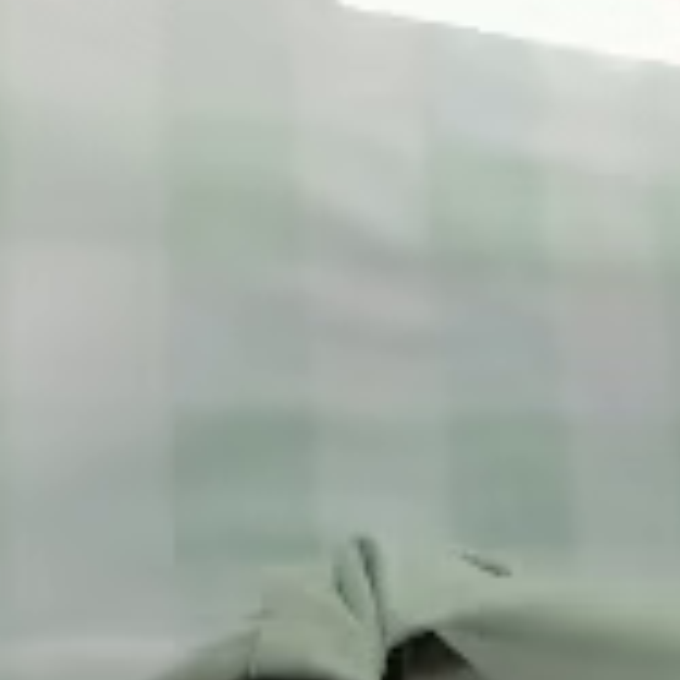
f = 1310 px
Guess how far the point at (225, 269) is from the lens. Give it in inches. 13.9 inches
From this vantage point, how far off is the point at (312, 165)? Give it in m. 0.371 meters
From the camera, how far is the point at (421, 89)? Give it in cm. 39.1 centimeters
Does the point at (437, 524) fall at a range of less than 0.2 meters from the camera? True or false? false
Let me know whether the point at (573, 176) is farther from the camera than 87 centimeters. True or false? false
